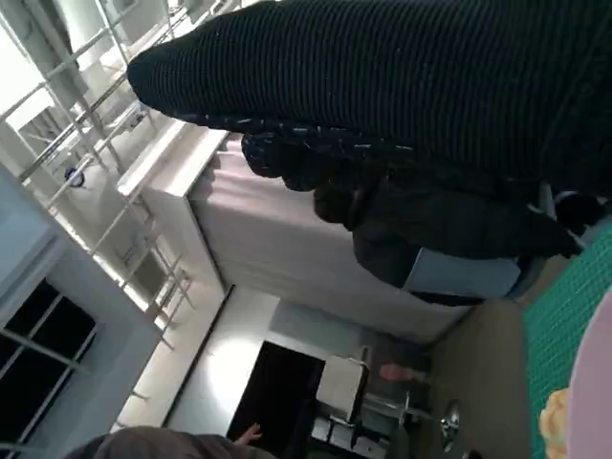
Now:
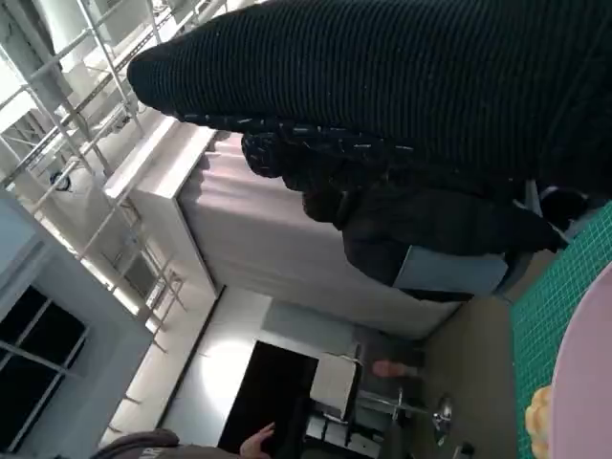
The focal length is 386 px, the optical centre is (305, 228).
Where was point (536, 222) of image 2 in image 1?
[551, 226]
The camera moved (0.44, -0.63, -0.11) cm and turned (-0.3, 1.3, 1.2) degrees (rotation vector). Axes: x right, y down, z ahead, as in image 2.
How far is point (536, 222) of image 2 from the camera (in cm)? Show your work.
Same point in image 1: (551, 226)
Lens distortion: small
Without the rotation = (551, 226) rotated by (0.3, -1.3, -1.2) degrees = (539, 219)
Shift in x = 539 - 536 = 3 px, too small to triangulate
Estimated depth ≈ 95.3 cm
